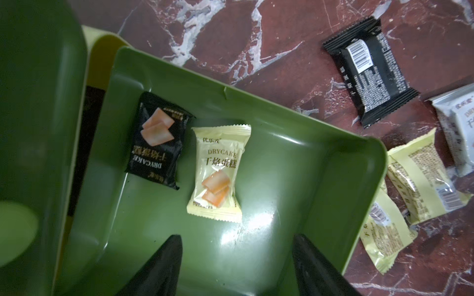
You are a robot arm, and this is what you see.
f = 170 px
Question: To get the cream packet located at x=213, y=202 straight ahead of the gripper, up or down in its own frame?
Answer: down

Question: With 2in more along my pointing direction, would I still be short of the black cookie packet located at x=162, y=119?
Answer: yep

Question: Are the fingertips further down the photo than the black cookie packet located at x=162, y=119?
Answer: yep

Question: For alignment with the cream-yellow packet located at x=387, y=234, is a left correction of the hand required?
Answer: nope

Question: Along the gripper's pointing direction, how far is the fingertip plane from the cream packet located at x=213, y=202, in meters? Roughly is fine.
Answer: ~0.06m

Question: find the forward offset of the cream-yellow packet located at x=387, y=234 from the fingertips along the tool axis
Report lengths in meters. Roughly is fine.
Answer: ~0.04m

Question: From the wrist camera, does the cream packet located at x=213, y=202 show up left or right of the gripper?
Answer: left

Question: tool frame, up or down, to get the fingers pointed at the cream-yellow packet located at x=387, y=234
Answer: down

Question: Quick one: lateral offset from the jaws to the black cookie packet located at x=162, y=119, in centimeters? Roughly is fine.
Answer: 7cm to the left

